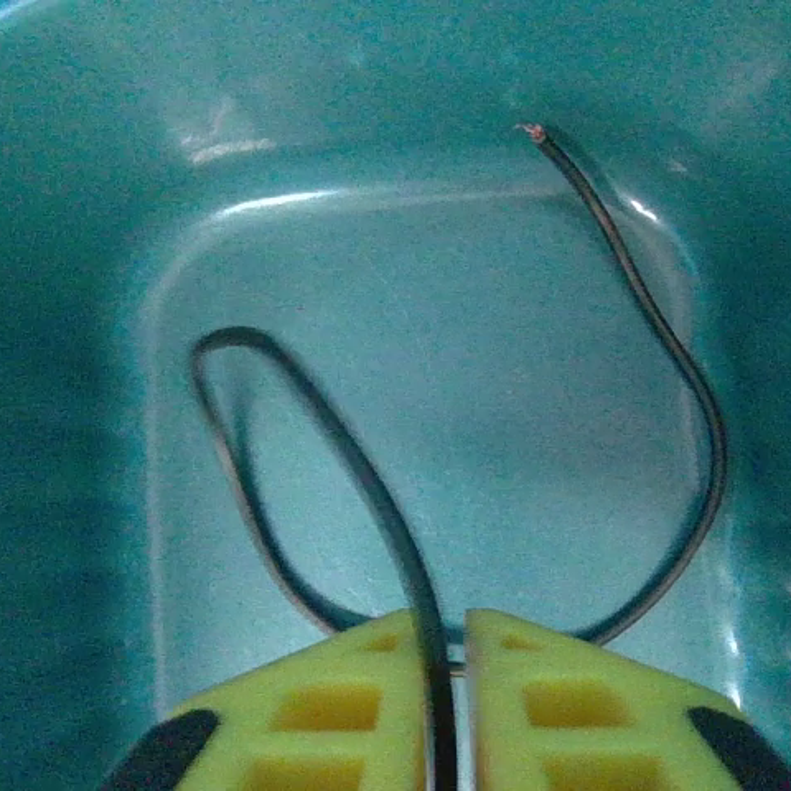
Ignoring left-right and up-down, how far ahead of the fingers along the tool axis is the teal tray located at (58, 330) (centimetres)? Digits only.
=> 5.2
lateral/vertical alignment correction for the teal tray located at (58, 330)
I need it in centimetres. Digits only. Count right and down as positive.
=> (-7.8, -2.9)
